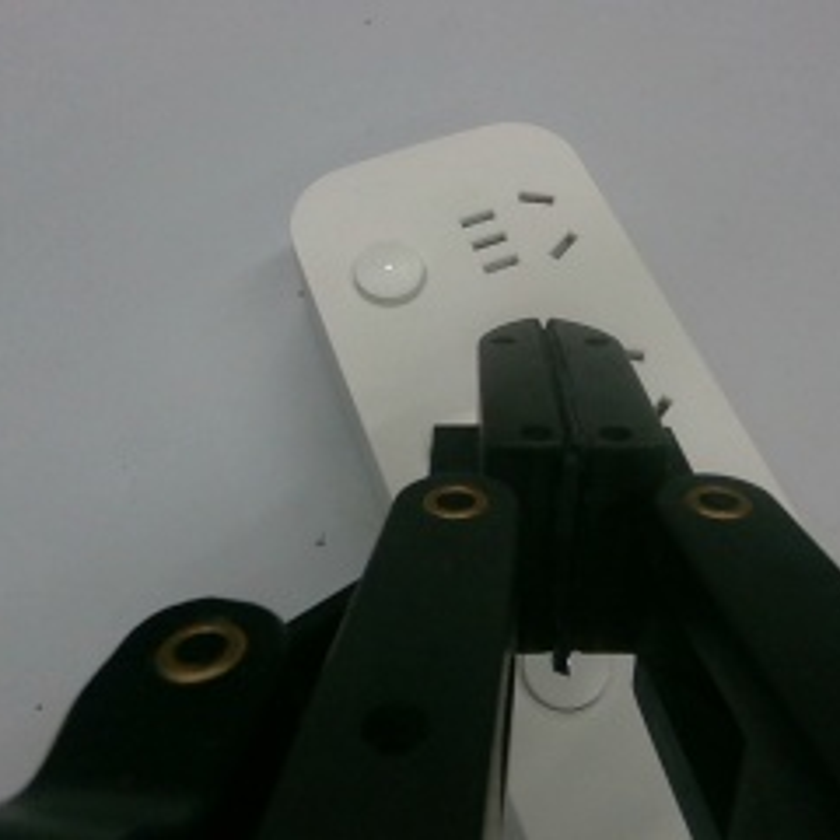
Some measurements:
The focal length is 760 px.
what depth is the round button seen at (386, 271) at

Looks like 158 millimetres.

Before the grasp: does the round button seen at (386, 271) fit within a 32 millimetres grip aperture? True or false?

True

